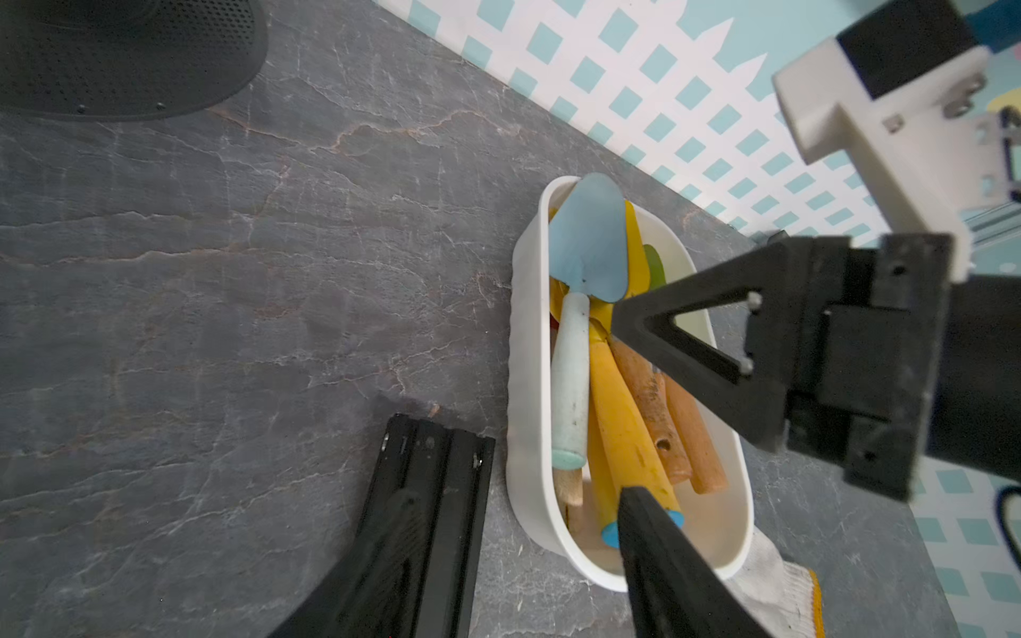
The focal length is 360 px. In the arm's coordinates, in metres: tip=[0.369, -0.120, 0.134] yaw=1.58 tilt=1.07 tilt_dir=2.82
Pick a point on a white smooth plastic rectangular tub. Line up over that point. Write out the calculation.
White smooth plastic rectangular tub: pixel (718, 514)
Where the gripper would land: (400, 518)
Gap right in the picture ≈ 0.191 m
Gap up in the picture ≈ 0.000 m
Picture right, in the arm's axes = (cos(yaw), sin(yaw)) = (cos(1.58), sin(1.58)) = (-0.009, 1.000)
Picture up, in the arm's axes = (-sin(yaw), cos(yaw)) = (-1.000, -0.009)
Move = gap right × picture right + gap up × picture up = 0.191 × (-0.009, 1.000) + 0.000 × (-1.000, -0.009) = (-0.002, 0.191) m
New position = tip + move = (0.369, -0.120) + (-0.002, 0.191) = (0.367, 0.071) m
Length of the move = √((-0.002)² + 0.191²) = 0.191 m
Already lined up (within 0.02 m)? 0.191 ≥ 0.02, so no
